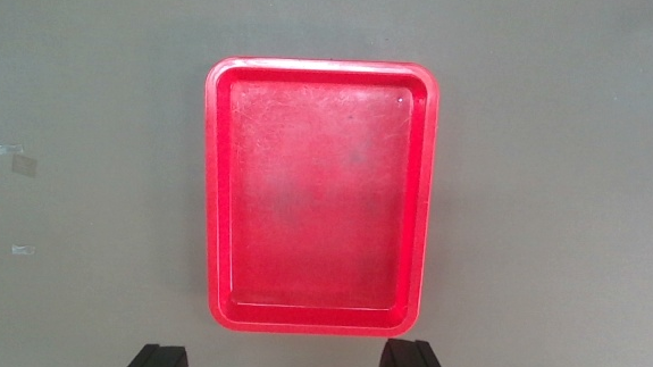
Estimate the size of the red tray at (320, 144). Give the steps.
True size ≈ 33.3 cm
Edge pixels: (312, 333), (323, 61)
Apparent size = √((323 - 312)² + (333 - 61)²) = 272 px
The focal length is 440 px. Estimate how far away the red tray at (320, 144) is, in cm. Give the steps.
Distance = focal length · true size / apparent size = 440 · 33.3 / 272 = 53.9 cm
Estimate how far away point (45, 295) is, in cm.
59.0
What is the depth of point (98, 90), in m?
0.53
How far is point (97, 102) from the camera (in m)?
0.54
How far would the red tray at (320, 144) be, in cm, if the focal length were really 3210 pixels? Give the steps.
Distance = focal length · true size / apparent size = 3210 · 33.3 / 272 = 393.0 cm
